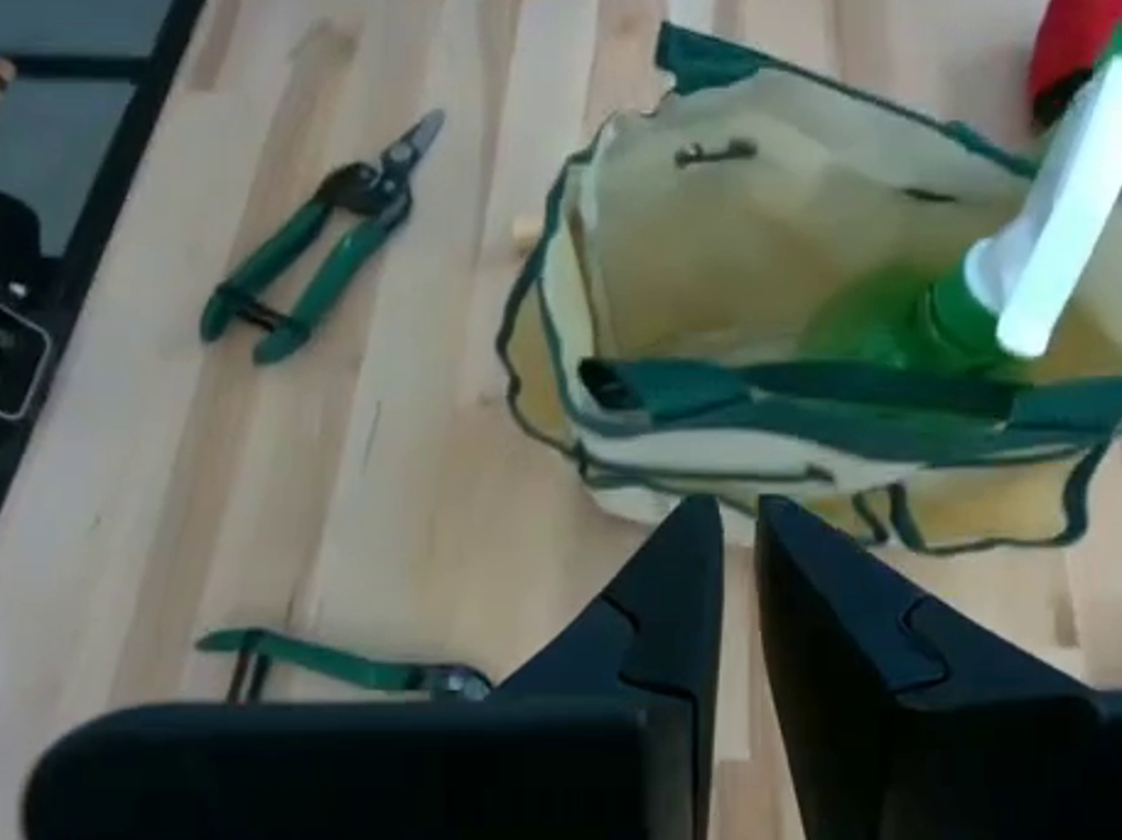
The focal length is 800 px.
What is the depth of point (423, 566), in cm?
32.3
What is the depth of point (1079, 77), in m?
0.379
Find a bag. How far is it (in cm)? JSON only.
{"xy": [737, 200], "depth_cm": 25.8}
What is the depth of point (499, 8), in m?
0.461
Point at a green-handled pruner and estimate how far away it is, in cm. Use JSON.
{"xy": [362, 187], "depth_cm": 39.5}
